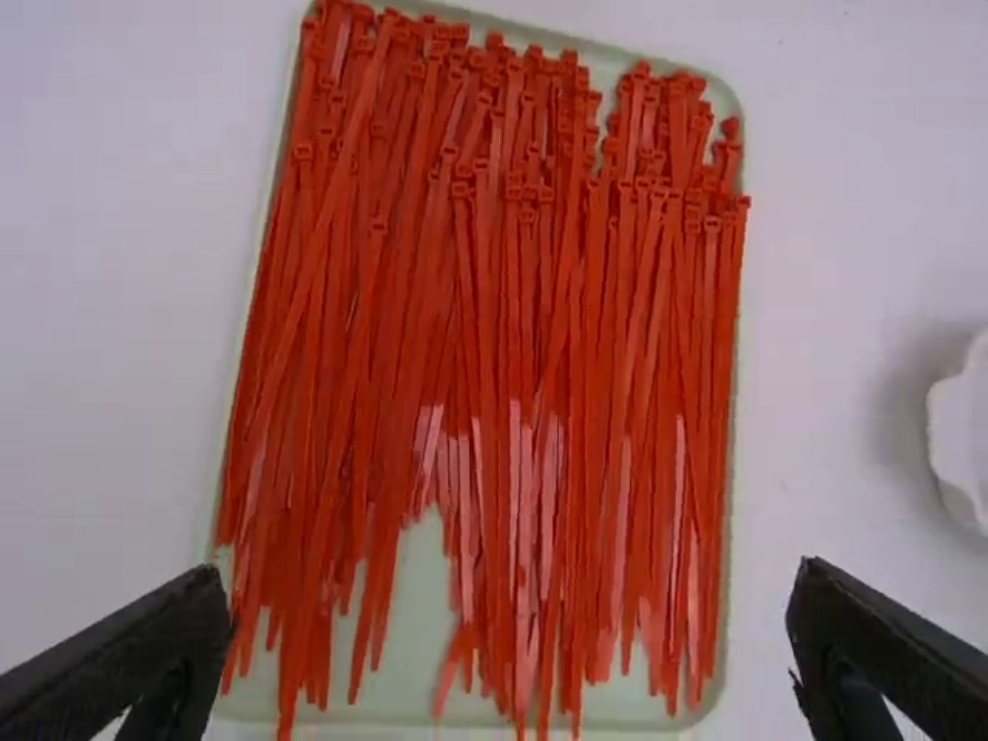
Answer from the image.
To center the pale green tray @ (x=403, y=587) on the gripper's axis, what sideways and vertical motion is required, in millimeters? 51 left and 150 down
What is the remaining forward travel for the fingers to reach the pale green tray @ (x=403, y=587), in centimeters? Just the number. 14.9
